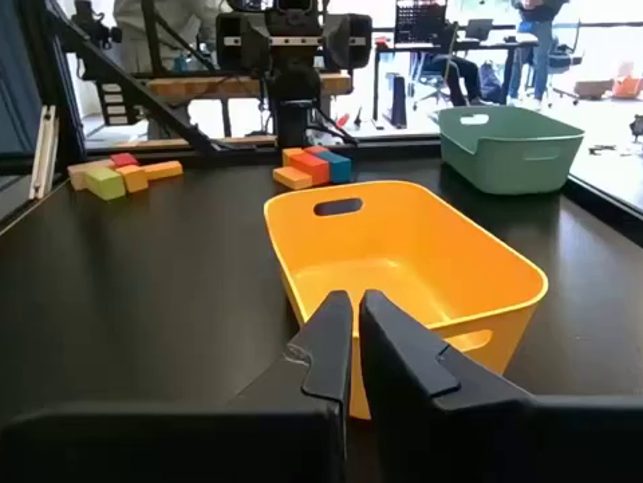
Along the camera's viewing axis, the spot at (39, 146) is 63.4 centimeters out.
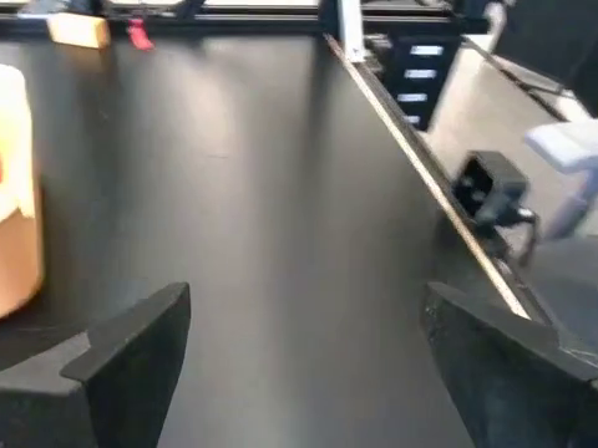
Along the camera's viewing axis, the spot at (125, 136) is 37.7 centimeters out.
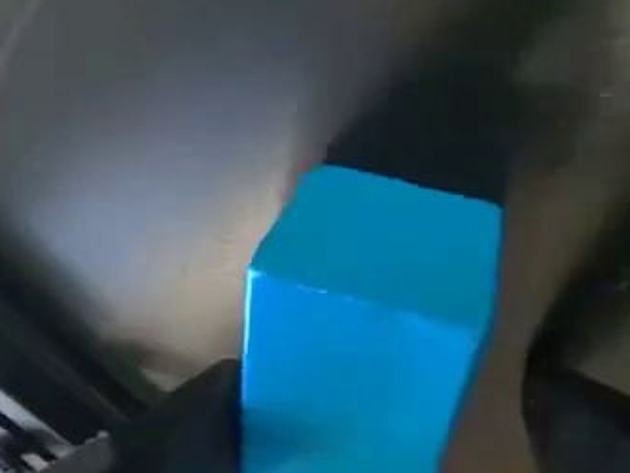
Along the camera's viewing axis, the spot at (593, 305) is 9.2 centimeters out.
